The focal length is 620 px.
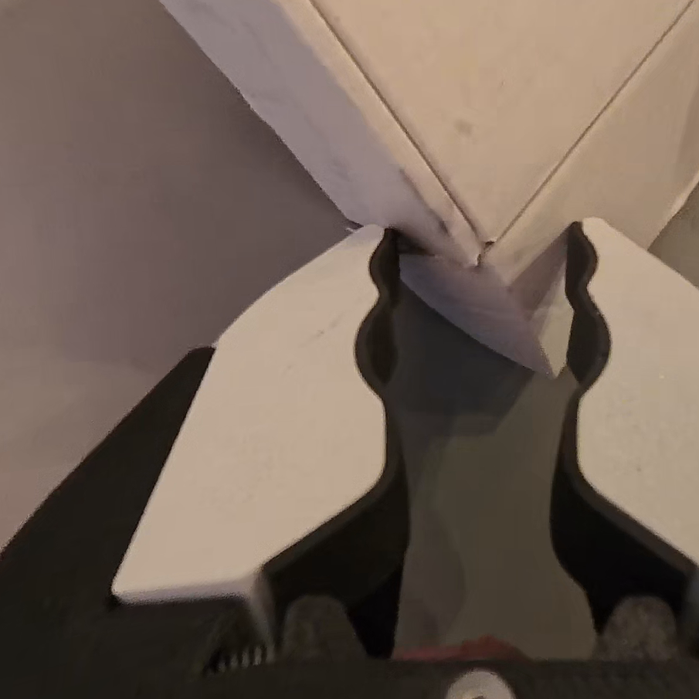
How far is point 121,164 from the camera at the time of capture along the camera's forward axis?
0.517 ft

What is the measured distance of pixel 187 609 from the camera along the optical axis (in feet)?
0.223

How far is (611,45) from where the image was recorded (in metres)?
0.117

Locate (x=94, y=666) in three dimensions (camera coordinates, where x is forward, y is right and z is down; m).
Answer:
(0.065, -0.021, 0.027)

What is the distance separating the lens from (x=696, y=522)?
63 mm

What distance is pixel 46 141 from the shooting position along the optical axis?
155 mm

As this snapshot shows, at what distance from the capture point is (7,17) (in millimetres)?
155

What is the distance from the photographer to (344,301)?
0.103 meters

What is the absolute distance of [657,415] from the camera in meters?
0.075

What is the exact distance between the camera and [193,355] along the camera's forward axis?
0.098 m
